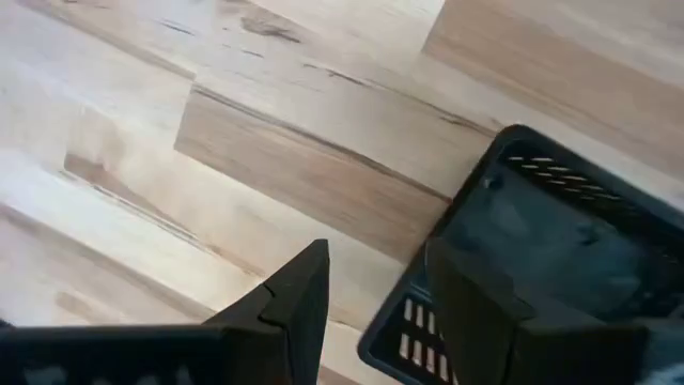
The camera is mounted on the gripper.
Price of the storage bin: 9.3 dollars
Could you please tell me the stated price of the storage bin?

9.3 dollars

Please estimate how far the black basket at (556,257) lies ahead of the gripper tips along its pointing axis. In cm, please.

5.7

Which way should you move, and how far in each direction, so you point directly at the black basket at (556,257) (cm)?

right 9.4 and down 3.5

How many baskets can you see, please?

One

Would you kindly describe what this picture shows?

A black plastic basket with slotted sides rests on a light wood-plank surface, with dark gripper fingers in the foreground.

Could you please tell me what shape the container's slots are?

Narrow and elongated

